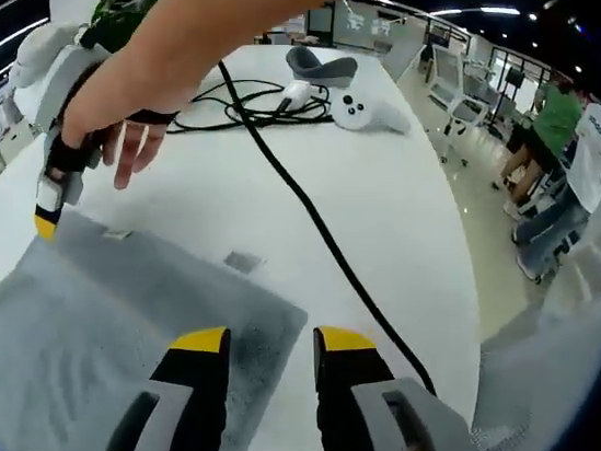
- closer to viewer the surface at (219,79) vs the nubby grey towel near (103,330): The nubby grey towel near (103,330)
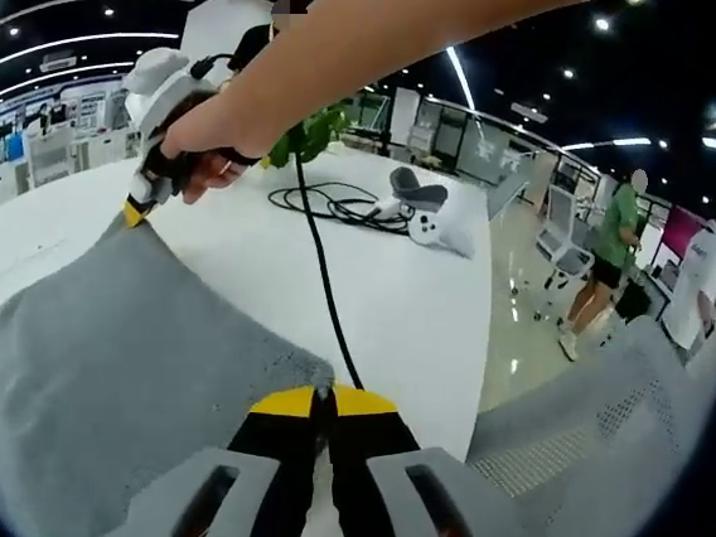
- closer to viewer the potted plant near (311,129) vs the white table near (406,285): The white table
